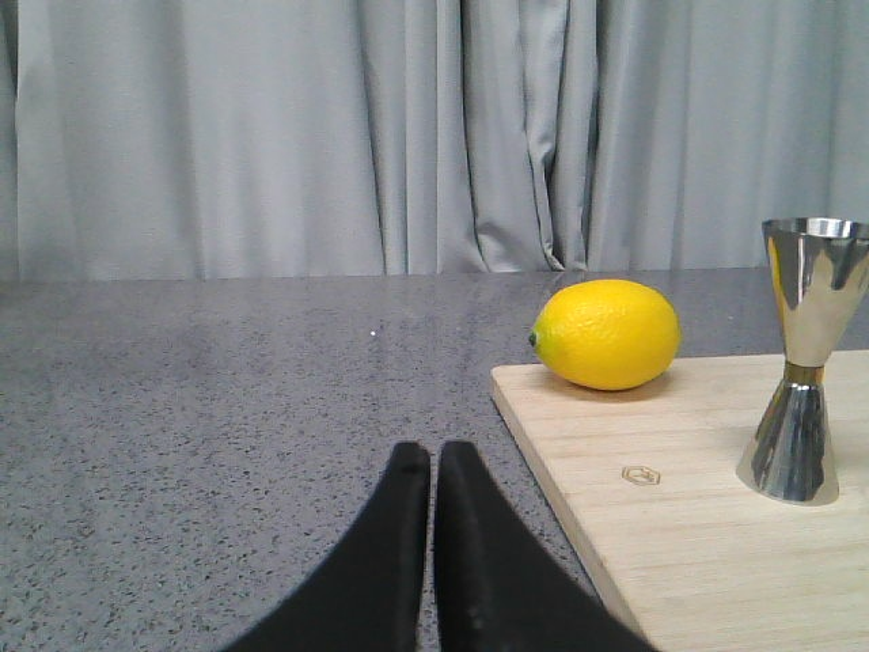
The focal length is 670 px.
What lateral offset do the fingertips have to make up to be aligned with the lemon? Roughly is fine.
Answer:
0.10 m to the right.
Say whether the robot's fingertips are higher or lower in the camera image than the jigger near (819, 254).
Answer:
Lower.
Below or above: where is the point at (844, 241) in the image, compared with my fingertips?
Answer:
Above.
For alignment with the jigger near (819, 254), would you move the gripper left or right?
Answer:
Right.
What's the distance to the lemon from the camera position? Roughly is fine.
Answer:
Roughly 0.37 m.
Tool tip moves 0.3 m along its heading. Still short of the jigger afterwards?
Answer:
Nope.
